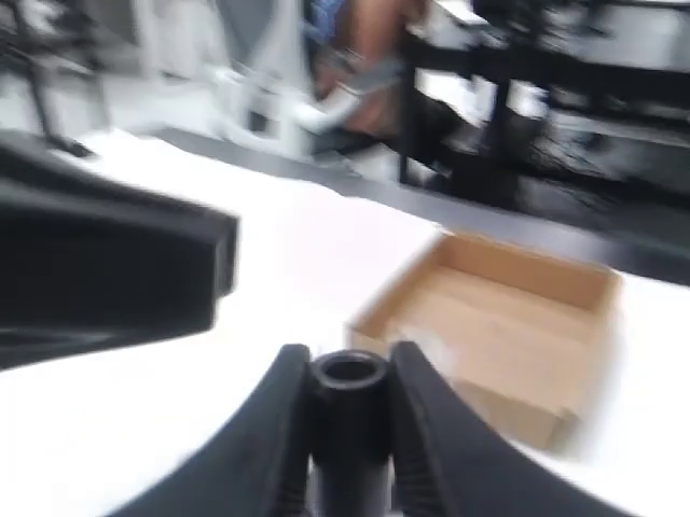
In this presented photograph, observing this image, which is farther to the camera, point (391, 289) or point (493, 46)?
point (493, 46)

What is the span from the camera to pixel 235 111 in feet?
5.35

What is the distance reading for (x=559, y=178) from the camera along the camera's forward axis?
204.1 cm

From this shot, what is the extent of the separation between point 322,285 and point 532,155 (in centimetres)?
157.6

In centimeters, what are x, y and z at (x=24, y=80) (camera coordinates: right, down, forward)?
(-120.1, -58.0, 198.8)

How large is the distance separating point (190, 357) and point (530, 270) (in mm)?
278

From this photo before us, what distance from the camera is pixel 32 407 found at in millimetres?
353

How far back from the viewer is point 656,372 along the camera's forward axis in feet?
1.22

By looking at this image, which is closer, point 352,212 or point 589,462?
point 589,462

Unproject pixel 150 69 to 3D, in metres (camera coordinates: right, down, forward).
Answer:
(-1.338, -1.136, 3.639)

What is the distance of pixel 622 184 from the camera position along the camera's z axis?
6.563ft

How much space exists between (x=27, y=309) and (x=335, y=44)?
5.035 feet

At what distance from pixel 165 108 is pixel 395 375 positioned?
11.261 feet

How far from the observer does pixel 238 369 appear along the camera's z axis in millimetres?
378

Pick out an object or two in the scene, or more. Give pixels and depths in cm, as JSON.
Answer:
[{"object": "cardboard box", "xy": [604, 282], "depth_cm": 40.5}, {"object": "sleeve", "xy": [348, 431], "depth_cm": 10.4}]

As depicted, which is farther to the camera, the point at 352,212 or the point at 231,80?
the point at 231,80

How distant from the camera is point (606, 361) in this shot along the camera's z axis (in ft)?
1.25

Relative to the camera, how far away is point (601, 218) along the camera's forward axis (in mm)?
1894
